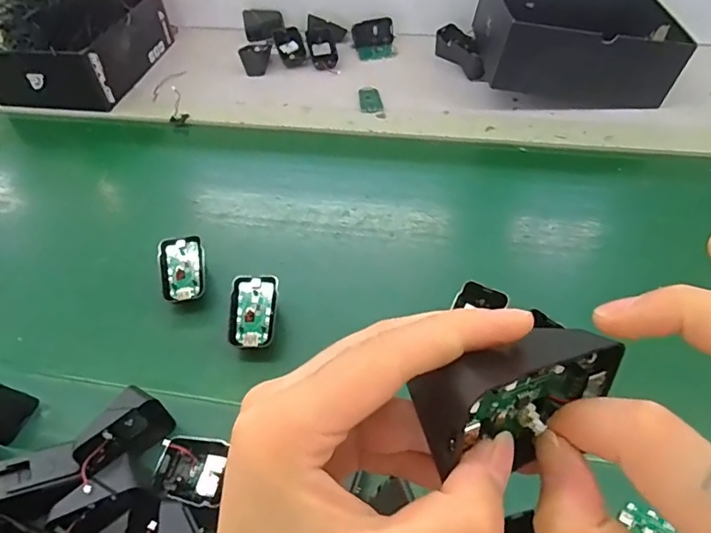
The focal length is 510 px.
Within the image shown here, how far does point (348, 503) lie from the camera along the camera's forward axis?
145mm

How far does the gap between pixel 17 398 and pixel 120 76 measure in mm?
517

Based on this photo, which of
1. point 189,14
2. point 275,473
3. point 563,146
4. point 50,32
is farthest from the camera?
point 189,14

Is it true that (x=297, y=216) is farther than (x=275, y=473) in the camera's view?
Yes

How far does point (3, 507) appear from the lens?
36.8cm

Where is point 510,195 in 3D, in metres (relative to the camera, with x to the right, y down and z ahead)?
(0.218, -0.099, 0.707)

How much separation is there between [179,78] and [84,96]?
14.3cm

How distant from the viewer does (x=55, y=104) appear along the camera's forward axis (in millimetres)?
768

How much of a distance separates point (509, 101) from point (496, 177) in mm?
110

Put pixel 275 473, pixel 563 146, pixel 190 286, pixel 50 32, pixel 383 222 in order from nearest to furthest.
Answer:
1. pixel 275 473
2. pixel 190 286
3. pixel 383 222
4. pixel 563 146
5. pixel 50 32

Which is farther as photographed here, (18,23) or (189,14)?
(189,14)

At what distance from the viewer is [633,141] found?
0.630 metres

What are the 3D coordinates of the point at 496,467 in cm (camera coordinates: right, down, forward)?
(4.0, 5.7, 14.4)

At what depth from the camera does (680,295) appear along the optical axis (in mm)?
139

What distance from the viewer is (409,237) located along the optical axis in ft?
1.831

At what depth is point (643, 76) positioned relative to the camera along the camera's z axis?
25.56 inches

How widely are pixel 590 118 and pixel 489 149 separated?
141 mm

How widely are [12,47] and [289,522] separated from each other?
2.736ft

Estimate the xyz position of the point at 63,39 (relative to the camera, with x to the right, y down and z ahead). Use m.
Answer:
(-0.415, -0.324, 0.725)

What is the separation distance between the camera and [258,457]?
0.138 m

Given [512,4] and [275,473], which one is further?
[512,4]

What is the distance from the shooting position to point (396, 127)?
2.265ft

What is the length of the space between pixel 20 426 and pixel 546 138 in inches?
25.66
